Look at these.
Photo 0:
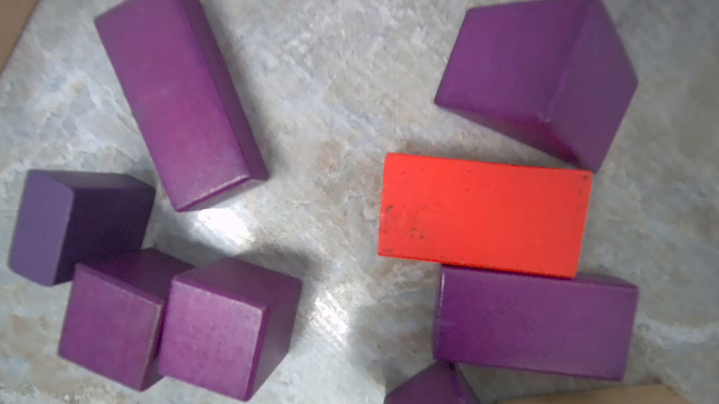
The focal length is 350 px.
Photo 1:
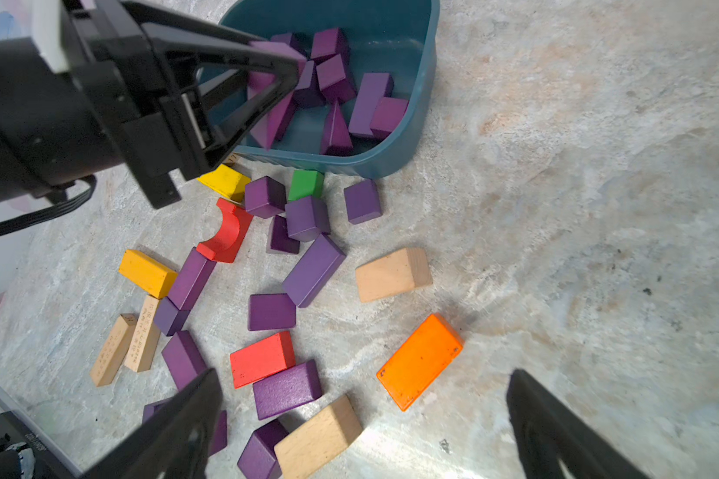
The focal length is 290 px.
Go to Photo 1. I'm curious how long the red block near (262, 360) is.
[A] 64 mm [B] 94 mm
A
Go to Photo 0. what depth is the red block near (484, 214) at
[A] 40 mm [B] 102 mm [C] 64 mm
B
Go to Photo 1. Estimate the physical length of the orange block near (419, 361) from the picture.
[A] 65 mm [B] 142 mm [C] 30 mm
A
